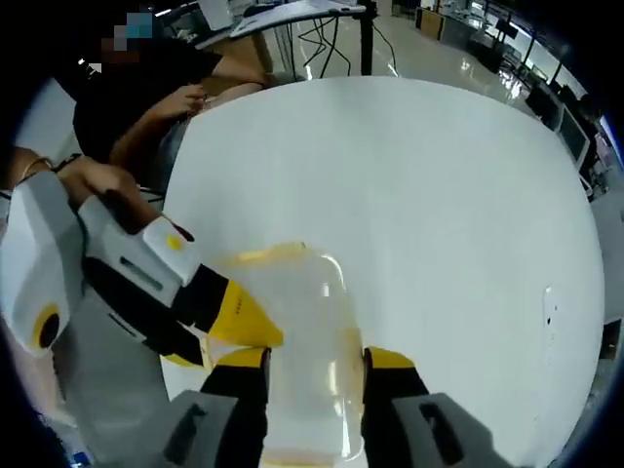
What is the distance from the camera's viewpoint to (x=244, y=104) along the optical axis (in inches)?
11.79

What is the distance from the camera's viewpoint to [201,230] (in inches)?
9.28

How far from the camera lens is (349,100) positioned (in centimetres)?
26.9

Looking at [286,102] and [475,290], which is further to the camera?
[286,102]

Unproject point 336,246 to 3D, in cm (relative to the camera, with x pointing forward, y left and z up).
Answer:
(21.1, -2.4, 0.4)

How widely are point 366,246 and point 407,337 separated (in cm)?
10.5

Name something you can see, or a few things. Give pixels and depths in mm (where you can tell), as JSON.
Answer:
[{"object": "person", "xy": [145, 107]}, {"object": "container", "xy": [298, 323], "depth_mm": 195}]

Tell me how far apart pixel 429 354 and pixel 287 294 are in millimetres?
164

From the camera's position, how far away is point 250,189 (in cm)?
24.1

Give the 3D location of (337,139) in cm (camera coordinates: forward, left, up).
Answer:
(24.7, -3.3, 14.8)

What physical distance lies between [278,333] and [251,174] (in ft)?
0.690

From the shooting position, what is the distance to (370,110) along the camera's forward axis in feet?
0.848

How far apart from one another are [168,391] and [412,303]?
1.112 feet

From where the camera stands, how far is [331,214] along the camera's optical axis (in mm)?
220

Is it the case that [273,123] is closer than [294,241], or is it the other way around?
[294,241]

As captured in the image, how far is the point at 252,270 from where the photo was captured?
214 mm

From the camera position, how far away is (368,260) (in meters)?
0.203

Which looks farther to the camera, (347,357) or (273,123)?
(273,123)
